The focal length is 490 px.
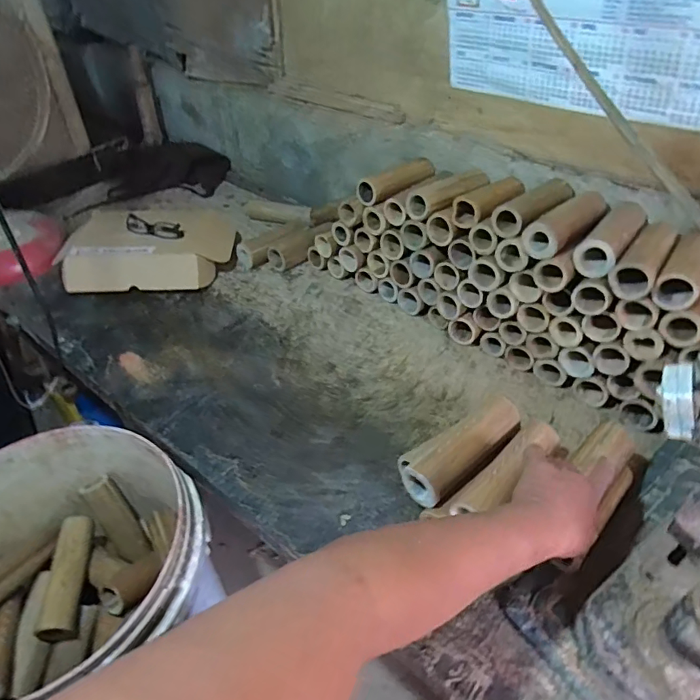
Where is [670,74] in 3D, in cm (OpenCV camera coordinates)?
(43.9, -37.8, 67.0)

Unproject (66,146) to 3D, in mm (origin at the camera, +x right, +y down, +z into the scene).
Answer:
(-731, -526, 1262)

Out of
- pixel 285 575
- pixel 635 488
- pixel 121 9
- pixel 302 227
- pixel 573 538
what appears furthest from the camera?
pixel 121 9

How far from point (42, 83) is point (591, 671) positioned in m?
1.30

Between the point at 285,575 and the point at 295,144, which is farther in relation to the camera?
the point at 295,144

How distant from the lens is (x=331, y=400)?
803 millimetres

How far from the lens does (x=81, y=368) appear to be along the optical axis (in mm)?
850

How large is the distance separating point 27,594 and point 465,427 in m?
0.76

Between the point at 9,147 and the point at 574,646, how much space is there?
127.8 centimetres

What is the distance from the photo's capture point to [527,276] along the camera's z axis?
77.6 centimetres

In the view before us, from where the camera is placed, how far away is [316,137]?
3.821 ft

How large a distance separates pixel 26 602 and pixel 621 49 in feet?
4.07

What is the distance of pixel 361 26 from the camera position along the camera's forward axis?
1.00 metres

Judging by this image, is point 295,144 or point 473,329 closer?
point 473,329

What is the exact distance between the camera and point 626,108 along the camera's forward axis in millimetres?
732

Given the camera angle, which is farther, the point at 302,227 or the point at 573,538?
the point at 302,227

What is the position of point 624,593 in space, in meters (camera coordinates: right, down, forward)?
(0.306, 0.272, 0.546)

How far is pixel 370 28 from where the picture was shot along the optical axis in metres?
1.00

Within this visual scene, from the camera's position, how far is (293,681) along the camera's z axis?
264 millimetres

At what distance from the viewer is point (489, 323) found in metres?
0.89

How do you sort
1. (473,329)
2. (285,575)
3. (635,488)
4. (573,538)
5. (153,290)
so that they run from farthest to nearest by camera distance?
(153,290) → (473,329) → (635,488) → (573,538) → (285,575)

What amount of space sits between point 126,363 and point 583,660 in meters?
0.80

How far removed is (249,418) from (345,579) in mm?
466
